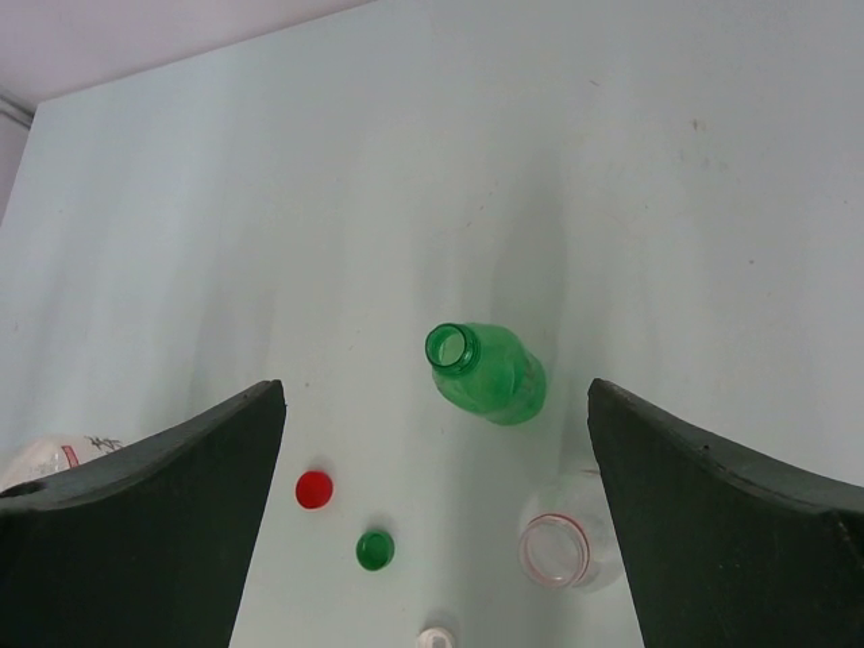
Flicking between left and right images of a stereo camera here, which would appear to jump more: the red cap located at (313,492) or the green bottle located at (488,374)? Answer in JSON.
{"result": "the green bottle"}
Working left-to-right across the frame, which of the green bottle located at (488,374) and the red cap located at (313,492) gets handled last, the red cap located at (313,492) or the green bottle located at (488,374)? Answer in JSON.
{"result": "the green bottle"}
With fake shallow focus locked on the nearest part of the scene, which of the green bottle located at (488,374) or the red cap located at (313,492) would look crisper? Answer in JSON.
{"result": "the green bottle"}
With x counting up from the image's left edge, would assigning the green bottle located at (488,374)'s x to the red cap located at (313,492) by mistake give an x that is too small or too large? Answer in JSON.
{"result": "too large"}
